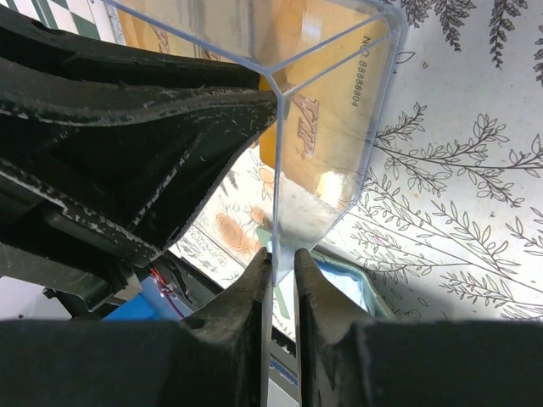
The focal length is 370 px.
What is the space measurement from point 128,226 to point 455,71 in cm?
11.7

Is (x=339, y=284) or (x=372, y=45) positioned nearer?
(x=372, y=45)

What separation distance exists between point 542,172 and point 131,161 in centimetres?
13.2

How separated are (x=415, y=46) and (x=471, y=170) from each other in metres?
0.048

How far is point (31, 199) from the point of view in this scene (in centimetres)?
9.9

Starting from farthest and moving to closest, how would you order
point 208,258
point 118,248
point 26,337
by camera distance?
point 208,258 > point 118,248 > point 26,337

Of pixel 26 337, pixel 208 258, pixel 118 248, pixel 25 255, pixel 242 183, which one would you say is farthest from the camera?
pixel 208 258

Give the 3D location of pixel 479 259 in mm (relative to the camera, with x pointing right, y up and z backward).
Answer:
(86, -23, -147)

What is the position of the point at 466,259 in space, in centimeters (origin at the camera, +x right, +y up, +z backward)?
(8.3, -2.4, -15.2)

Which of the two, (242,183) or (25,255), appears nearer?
(25,255)

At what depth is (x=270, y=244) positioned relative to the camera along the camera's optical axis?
25.2 cm

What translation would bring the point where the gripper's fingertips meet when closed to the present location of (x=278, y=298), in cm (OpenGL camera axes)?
(0.1, -6.3, -16.8)

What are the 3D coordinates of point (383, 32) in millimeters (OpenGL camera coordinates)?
(38, 58, -123)

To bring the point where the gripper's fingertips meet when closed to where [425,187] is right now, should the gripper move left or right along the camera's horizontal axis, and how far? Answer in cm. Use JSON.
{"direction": "right", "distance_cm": 5.8}

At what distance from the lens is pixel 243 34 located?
15.7 centimetres

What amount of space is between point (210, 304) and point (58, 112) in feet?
0.186

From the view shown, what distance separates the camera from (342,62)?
0.134 m

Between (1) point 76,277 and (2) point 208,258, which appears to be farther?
(2) point 208,258

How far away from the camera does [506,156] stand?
11.7 cm

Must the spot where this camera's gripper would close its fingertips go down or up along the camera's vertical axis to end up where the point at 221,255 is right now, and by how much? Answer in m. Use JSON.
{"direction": "down", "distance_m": 0.030}

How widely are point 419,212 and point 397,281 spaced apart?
0.052 meters

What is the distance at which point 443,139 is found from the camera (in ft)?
0.426

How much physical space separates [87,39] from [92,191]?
0.054 metres

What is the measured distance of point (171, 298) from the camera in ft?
2.022

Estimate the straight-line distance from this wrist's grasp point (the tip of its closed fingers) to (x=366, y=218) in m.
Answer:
0.055

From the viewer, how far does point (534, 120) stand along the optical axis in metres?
0.106

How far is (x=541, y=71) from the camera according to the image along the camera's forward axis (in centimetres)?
9.8
